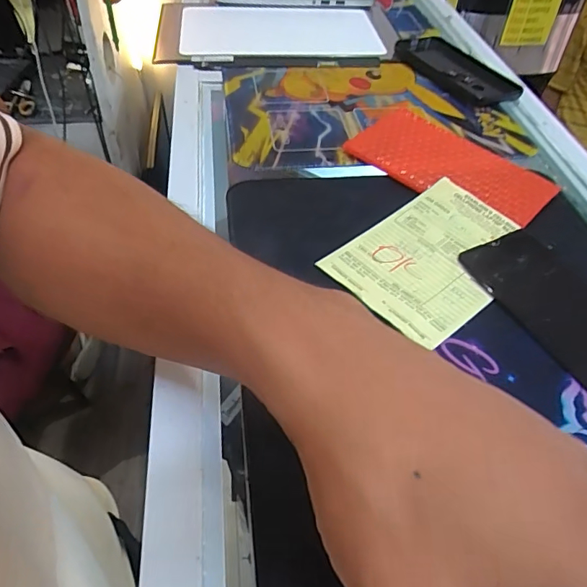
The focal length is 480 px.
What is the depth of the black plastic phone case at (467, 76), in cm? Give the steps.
Opposite edges: (404, 39), (508, 101)
True span: about 14.6 cm
Span in the image = sqrt((508 - 404)^2 + (101 - 39)^2) = 121 px
Distance = focal length * true span / span in the image = 480 * 14.6 / 121 = 57.9 cm
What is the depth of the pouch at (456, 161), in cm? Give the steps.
Opposite edges: (366, 128), (538, 213)
True span: about 17.5 cm
Span in the image = sqrt((538 - 366)^2 + (213 - 128)^2) = 192 px
Distance = focal length * true span / span in the image = 480 * 17.5 / 192 = 43.8 cm
